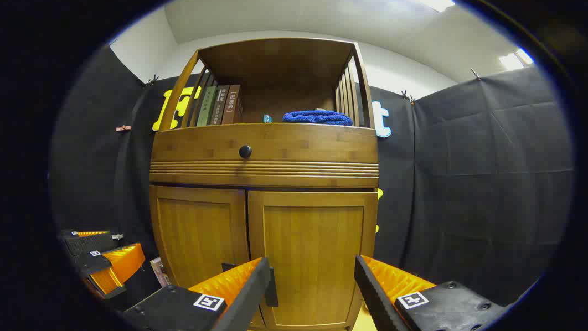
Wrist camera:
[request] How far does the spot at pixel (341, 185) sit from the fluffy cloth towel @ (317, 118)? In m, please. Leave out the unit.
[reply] 0.234
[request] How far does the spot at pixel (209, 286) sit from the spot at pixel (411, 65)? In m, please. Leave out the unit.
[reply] 2.351
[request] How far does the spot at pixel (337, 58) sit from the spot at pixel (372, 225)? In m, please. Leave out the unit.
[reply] 0.692
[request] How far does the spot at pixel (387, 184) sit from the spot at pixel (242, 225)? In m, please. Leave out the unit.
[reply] 0.952
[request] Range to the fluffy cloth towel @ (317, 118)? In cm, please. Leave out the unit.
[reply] 47.5
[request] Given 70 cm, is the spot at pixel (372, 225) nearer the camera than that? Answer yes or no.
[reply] yes
